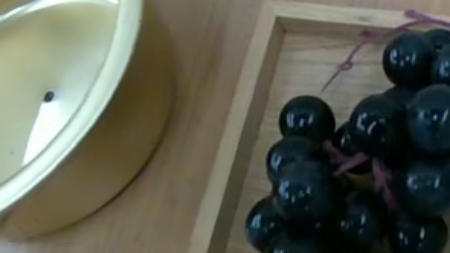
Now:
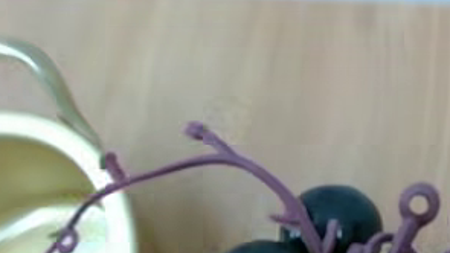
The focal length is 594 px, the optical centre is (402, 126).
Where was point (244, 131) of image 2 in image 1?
out of view
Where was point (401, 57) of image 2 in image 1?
out of view
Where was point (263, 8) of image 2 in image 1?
out of view
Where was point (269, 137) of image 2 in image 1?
out of view
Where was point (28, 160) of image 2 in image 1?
out of view
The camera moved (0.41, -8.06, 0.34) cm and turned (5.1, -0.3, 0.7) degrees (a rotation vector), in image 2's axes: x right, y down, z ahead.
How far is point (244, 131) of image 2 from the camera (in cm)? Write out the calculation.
Match in image 1: out of view, so can't triangulate
Depth by eye ≈ 31.3 cm
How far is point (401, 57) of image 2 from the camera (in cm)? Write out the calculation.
Match in image 1: out of view, so can't triangulate
Depth by eye ≈ 31.8 cm
